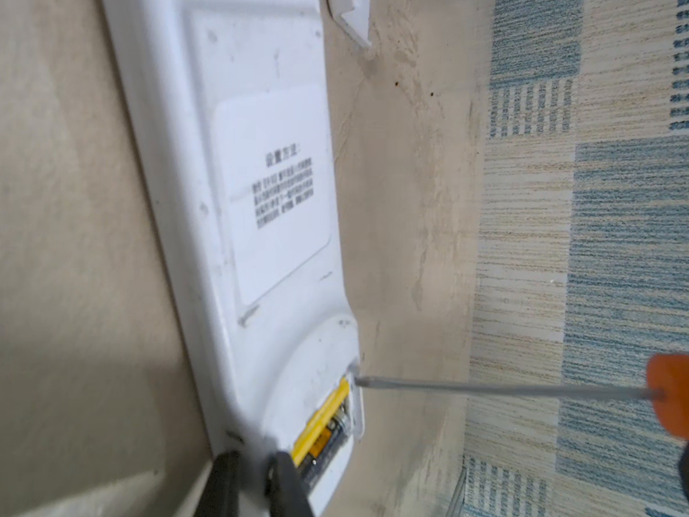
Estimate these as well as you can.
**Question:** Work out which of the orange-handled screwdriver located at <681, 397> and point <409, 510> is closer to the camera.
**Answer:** The orange-handled screwdriver located at <681, 397>.

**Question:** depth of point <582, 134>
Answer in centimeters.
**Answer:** 58.3 cm.

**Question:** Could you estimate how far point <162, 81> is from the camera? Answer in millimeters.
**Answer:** 60 mm.

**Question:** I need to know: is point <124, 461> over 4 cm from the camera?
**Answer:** Yes.

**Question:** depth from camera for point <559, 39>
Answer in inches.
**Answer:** 23.4 in.

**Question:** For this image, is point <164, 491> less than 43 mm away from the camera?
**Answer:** No.

